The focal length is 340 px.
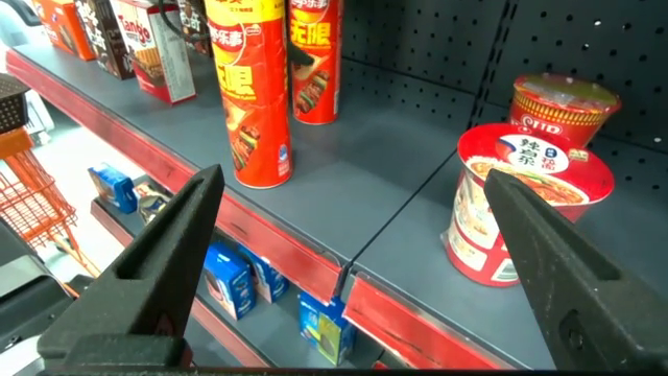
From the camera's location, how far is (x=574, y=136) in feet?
1.071

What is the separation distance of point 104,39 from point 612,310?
2.268 feet

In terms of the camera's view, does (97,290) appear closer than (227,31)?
Yes

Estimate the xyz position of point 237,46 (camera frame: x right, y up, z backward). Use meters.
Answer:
(-0.076, 0.112, -0.275)

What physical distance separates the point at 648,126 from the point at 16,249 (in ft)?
2.487

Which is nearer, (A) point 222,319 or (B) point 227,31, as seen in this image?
(B) point 227,31

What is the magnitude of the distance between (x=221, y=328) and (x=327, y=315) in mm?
267

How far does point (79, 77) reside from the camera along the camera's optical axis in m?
0.591

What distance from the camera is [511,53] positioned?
404 mm

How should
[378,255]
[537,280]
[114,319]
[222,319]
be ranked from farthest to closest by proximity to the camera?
[222,319]
[378,255]
[537,280]
[114,319]

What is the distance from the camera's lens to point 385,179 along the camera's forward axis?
38.0cm

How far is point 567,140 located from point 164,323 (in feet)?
0.960

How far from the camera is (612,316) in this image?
0.067m

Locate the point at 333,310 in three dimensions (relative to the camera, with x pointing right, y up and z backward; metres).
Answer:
(0.003, -0.197, -0.535)

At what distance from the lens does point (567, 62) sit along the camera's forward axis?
1.233 ft

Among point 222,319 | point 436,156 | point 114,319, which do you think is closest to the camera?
point 114,319

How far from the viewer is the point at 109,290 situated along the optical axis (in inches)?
2.80

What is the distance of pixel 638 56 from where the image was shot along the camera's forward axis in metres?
0.341

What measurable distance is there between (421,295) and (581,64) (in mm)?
314

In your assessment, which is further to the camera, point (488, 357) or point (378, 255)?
point (378, 255)

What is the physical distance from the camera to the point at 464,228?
261mm

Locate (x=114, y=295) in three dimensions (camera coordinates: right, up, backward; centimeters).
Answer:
(-4.5, -2.3, -7.0)

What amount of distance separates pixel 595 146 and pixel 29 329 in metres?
0.670
